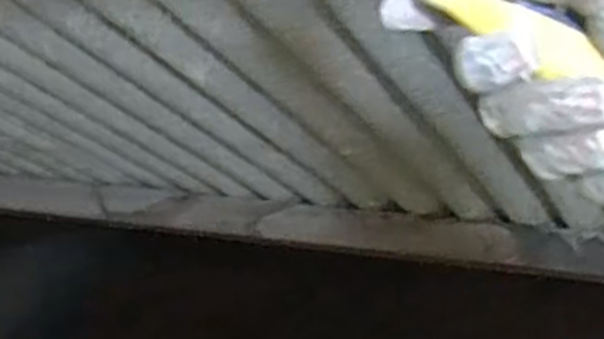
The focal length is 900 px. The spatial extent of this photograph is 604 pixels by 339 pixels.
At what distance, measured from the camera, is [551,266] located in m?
1.15

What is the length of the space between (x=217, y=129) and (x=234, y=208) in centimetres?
30.5

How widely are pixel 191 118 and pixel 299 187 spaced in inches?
10.22

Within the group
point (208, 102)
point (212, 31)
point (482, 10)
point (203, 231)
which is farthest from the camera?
point (203, 231)

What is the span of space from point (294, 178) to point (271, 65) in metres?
0.41

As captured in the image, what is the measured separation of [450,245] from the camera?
1.25 metres

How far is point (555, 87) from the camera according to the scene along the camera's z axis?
28.0cm

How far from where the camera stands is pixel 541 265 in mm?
1156

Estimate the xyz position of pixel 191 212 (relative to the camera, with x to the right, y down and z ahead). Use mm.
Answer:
(-174, 69, 1456)

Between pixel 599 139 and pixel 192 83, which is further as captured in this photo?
pixel 192 83

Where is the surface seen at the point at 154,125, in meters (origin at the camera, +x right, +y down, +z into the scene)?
(-0.185, -0.055, 1.178)

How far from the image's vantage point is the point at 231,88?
970mm

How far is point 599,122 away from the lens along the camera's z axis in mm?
271

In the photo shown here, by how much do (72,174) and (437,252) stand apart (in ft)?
2.10

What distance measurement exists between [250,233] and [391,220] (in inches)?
9.73

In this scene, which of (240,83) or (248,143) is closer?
(240,83)

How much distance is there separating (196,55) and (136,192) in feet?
2.26

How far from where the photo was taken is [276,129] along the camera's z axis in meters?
1.06

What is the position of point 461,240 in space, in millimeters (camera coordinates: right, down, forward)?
(222, 98, 1236)

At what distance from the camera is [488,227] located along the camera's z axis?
119.6 centimetres

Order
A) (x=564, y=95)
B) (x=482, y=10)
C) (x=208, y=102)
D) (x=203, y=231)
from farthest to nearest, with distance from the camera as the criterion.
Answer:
(x=203, y=231) → (x=208, y=102) → (x=482, y=10) → (x=564, y=95)

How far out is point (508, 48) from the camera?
0.963 feet
